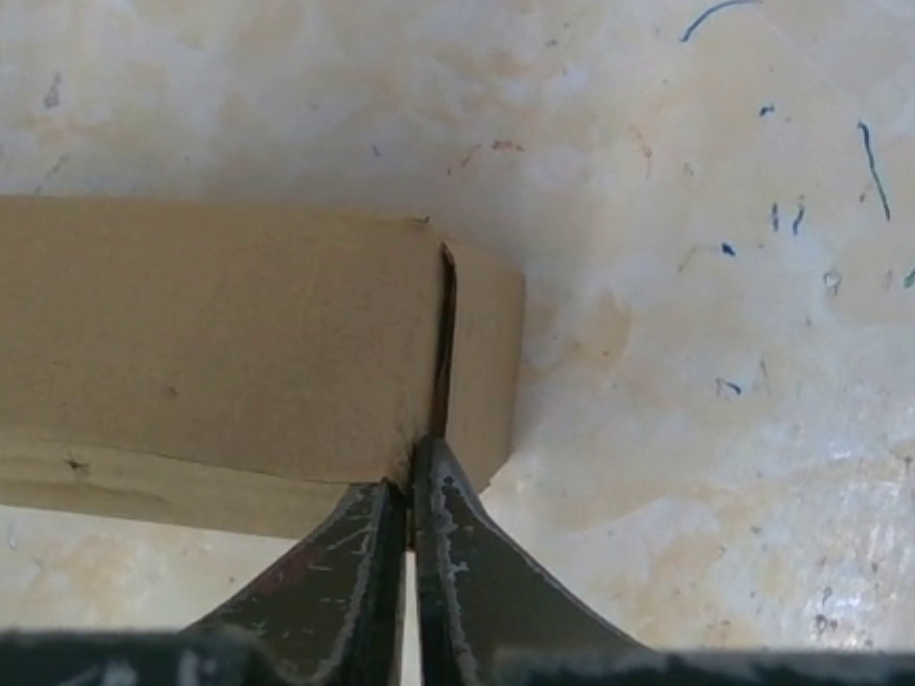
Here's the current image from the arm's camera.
For this frame, decide whether the end effector is aligned with the box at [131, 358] to within 1 in. Reply YES or NO. -> NO
Project the fingertip-to-box vector onto the approach axis: how long is it (inches)? Digits only. -> 0.3
